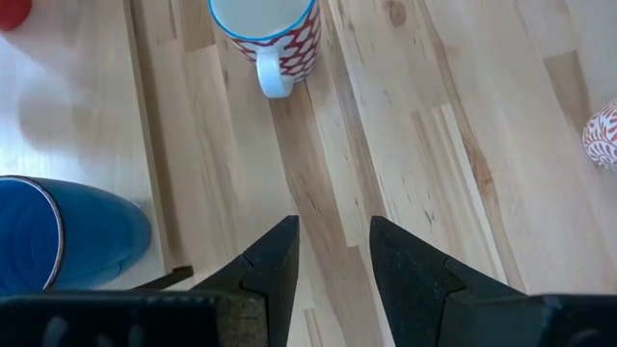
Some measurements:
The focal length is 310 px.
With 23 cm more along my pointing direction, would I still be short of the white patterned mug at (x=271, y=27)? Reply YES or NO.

NO

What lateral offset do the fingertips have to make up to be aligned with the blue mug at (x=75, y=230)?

left: 15.5 cm

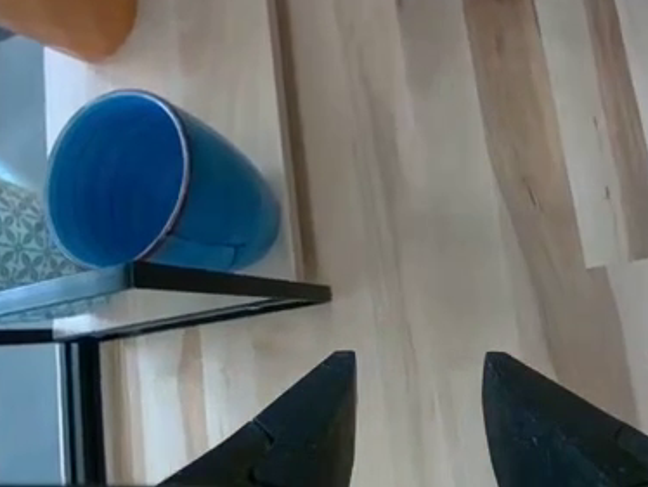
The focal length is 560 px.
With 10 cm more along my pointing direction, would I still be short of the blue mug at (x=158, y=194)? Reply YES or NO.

YES

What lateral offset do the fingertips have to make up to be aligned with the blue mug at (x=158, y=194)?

left: 13.4 cm

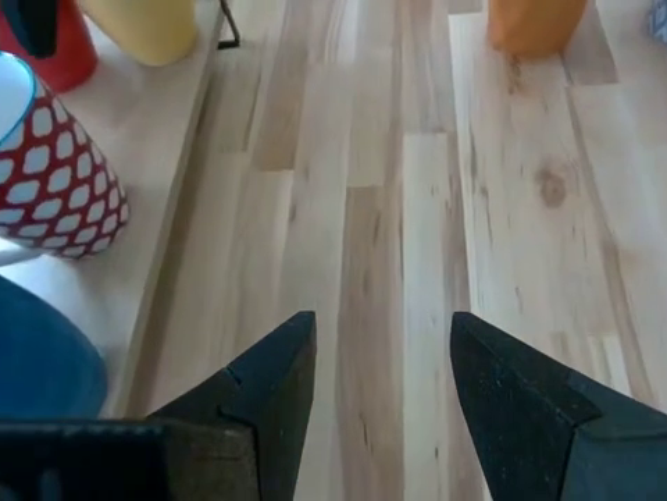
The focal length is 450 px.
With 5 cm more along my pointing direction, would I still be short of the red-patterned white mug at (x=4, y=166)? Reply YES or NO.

YES

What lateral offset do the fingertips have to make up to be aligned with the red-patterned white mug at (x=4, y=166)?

left: 17.5 cm

